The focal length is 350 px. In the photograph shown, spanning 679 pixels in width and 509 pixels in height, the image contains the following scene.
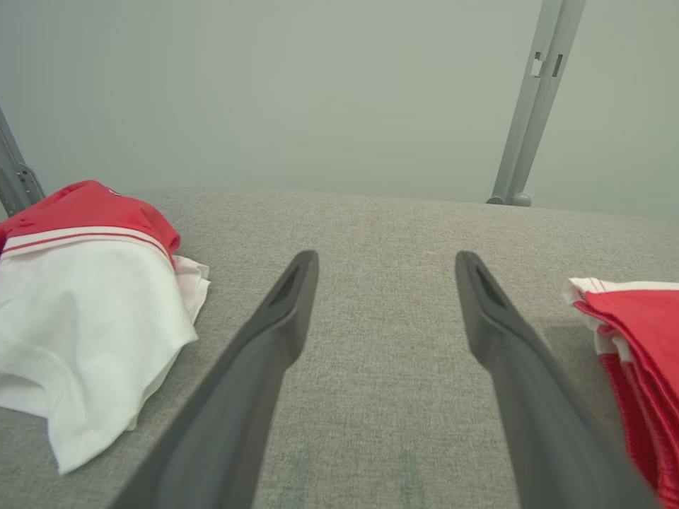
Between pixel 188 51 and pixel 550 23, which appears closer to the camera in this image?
pixel 550 23

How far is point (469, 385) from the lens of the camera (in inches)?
7.25

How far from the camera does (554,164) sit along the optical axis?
0.623 meters

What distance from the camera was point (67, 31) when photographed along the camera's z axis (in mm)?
586

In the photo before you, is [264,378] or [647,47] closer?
[264,378]

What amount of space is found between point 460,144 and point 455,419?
0.553 m

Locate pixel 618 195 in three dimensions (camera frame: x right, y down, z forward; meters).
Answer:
(0.568, -0.120, 0.636)

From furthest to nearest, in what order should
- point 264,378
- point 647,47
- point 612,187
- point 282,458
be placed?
point 612,187
point 647,47
point 282,458
point 264,378

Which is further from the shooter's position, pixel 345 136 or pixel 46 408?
pixel 345 136

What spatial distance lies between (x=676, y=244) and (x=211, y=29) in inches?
27.34

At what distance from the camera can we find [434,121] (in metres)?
0.595

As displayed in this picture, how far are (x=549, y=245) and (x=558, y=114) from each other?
1.385 ft

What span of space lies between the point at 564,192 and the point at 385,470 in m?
0.697

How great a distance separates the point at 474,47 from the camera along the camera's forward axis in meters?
0.519

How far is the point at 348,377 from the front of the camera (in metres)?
0.192

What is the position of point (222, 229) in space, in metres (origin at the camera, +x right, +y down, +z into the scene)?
(-0.102, -0.023, 0.316)

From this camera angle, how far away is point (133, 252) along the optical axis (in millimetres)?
203

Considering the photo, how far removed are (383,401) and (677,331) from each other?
0.148 metres

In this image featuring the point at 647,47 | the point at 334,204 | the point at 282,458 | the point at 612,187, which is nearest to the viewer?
the point at 282,458

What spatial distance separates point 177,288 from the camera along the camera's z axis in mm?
197

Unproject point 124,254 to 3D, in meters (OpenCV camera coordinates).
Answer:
(-0.119, 0.000, 0.202)

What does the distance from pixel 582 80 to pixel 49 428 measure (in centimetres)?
76.0

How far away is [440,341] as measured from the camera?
0.208 meters
